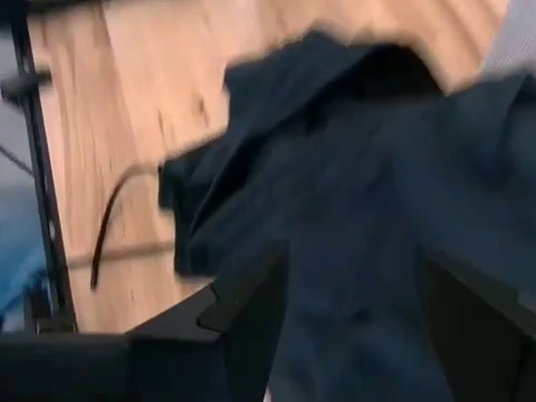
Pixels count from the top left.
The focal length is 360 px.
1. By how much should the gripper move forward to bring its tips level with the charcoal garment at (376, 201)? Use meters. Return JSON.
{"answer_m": 0.100}
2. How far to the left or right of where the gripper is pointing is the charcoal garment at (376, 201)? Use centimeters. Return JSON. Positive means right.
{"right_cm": 2.1}
